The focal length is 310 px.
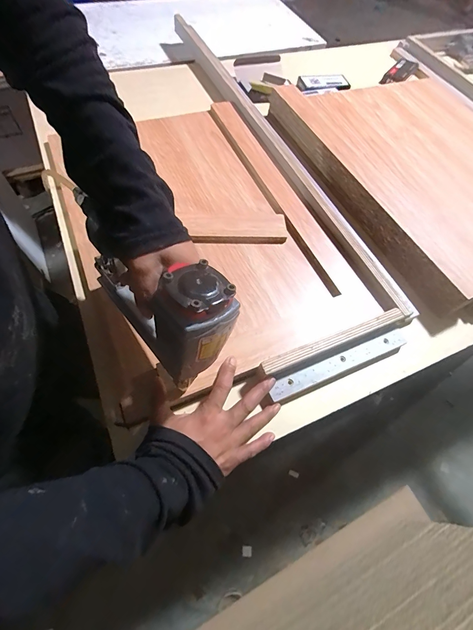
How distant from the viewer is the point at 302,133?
2.062ft

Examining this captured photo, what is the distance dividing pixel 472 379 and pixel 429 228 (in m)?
1.110

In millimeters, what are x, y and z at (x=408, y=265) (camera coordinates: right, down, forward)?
(280, -82, 507)

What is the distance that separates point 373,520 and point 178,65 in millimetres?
1388

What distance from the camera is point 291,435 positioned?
121.0 centimetres

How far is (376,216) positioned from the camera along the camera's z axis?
1.760 feet

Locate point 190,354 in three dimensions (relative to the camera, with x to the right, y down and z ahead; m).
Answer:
(-0.039, 0.034, 0.263)

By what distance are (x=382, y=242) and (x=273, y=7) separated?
1.006 meters

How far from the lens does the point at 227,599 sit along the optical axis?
0.879 m

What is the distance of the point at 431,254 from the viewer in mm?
471

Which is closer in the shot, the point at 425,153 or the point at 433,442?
the point at 425,153

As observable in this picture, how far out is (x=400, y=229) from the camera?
0.502 meters

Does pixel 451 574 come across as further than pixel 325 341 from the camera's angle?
Yes

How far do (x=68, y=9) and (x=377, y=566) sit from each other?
1.060 m

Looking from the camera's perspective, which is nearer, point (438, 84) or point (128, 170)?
point (128, 170)

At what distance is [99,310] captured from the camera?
444mm

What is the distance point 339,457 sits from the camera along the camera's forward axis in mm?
1175

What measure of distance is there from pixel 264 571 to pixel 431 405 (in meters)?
0.873

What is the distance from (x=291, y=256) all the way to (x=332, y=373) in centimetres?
20.5

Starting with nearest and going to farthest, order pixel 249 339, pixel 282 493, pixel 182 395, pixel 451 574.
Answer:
pixel 182 395, pixel 249 339, pixel 451 574, pixel 282 493

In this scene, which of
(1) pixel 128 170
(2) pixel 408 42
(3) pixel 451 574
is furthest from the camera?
(2) pixel 408 42

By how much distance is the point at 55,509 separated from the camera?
20.3 centimetres

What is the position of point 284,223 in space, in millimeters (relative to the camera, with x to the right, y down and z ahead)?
(82, -158, 533)
